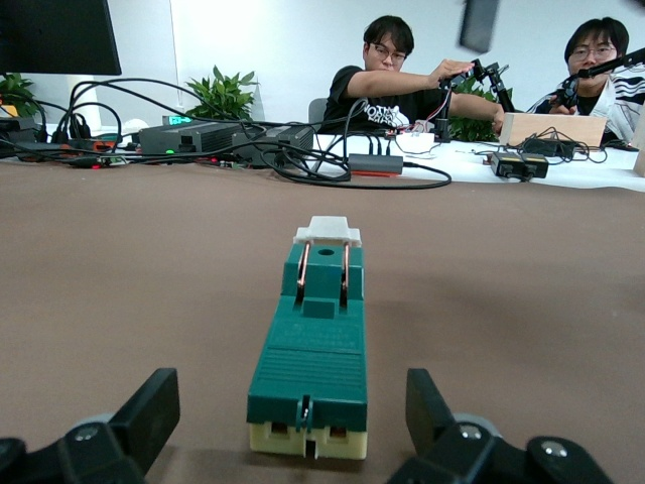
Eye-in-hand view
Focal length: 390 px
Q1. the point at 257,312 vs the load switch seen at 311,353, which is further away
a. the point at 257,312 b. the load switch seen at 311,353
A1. a

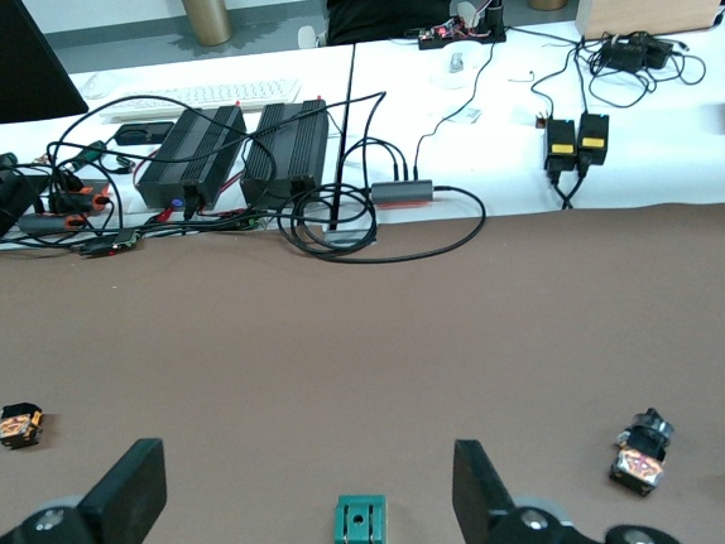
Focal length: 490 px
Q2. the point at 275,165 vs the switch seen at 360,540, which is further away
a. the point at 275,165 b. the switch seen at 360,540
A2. a

